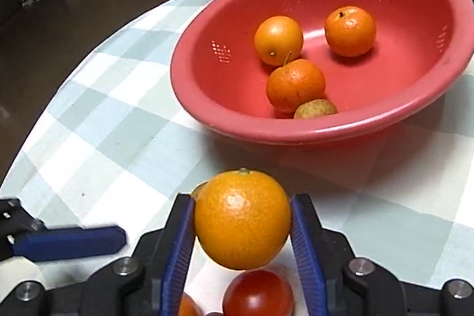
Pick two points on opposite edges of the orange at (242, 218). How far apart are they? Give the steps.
Physical span ≈ 3.6 cm
Endpoints: (242, 168), (242, 270)
Span in pixels = 270 - 168 = 102 px
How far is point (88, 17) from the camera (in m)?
2.335
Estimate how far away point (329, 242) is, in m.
0.093
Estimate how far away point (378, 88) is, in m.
0.215
